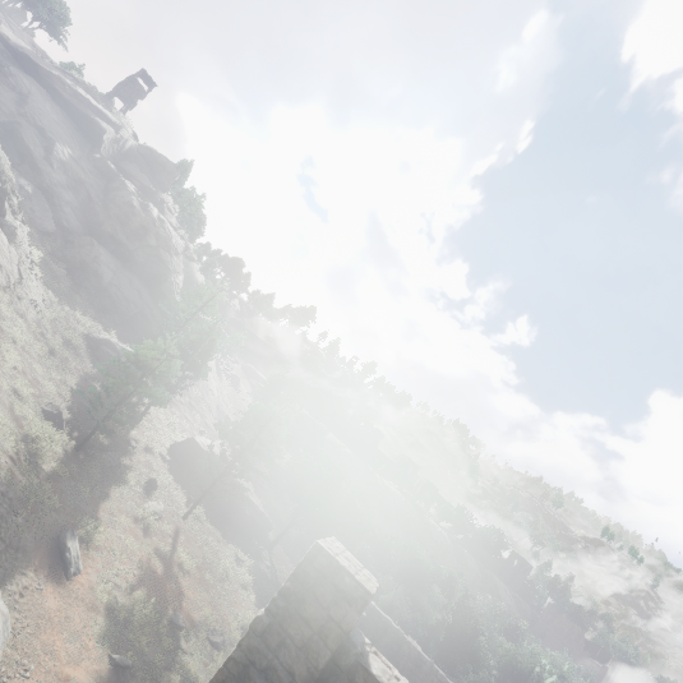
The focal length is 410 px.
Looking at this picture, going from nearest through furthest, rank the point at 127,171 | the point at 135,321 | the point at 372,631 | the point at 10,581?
the point at 10,581 < the point at 372,631 < the point at 135,321 < the point at 127,171

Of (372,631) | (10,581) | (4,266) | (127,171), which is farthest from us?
(127,171)

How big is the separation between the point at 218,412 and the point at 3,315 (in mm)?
36515

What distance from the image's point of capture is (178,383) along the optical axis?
3920cm

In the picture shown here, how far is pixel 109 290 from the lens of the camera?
48.1 m

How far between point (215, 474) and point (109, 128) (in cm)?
5080

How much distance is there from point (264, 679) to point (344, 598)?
1.68 m

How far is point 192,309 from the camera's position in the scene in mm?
50853

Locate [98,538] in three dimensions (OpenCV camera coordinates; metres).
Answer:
(-13.51, 11.08, 23.28)

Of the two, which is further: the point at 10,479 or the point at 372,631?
the point at 372,631

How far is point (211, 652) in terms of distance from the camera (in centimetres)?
2324

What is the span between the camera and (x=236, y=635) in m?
26.0

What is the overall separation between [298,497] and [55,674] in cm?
3044

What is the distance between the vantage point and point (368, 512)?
4550 cm

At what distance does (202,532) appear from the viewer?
3257 centimetres

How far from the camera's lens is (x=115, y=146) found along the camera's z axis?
6229 cm

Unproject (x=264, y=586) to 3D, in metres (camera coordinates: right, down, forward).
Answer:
(-6.58, 21.34, 34.96)

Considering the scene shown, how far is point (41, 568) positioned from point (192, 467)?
2108 centimetres

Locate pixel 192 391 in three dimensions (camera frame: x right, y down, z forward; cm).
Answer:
(-1940, 670, 5455)

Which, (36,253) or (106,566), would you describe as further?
(36,253)

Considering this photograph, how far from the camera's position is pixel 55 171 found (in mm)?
48082

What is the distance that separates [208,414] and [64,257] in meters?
24.3

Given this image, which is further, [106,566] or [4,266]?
[4,266]
